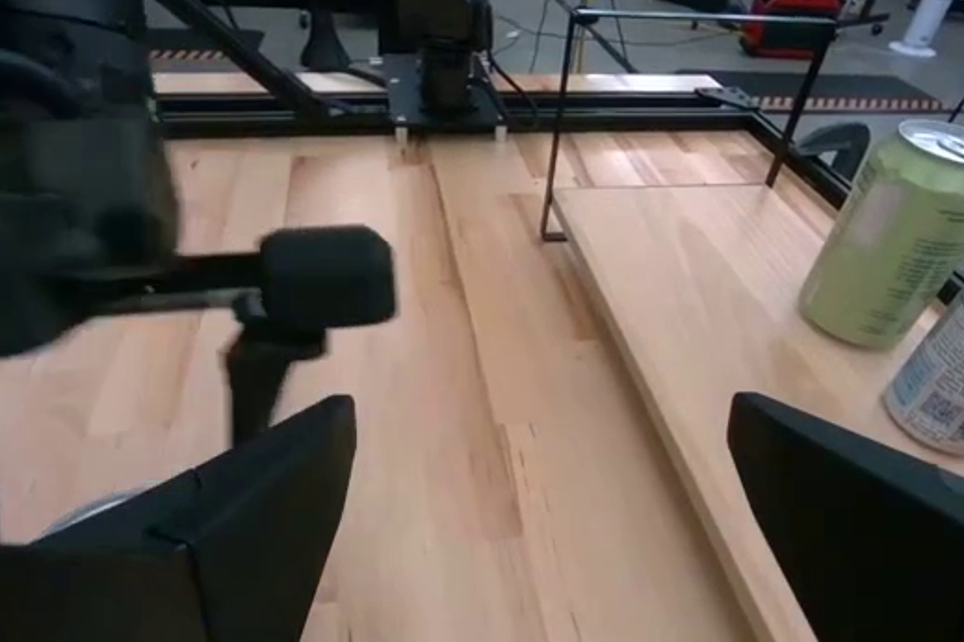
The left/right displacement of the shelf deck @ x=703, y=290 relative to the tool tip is 12.8cm right.
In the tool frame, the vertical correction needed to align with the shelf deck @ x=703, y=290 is 7.2cm down.
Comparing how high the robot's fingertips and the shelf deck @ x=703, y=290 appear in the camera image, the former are lower.
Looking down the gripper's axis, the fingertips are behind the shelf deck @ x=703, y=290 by 28.6cm.
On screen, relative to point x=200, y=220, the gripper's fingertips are lower.
